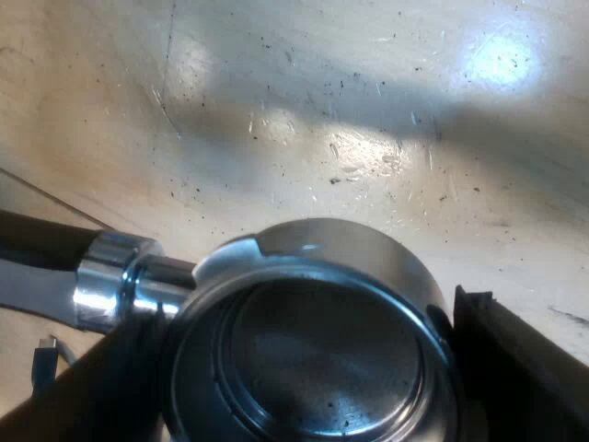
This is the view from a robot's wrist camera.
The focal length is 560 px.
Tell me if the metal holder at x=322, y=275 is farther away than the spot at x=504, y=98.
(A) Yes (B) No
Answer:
B
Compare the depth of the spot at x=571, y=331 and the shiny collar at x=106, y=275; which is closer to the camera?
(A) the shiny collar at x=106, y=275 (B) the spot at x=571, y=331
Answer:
A
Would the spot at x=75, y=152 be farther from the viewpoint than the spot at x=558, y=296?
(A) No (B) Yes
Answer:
B
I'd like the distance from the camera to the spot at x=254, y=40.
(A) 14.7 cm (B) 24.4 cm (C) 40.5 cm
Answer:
B
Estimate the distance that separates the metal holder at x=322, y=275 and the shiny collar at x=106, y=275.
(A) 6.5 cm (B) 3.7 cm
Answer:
A
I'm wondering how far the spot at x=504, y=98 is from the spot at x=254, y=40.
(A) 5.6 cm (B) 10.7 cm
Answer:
B
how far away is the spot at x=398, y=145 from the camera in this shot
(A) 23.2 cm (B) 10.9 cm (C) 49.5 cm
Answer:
A
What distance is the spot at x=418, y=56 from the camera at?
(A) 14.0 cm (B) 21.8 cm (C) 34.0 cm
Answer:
B
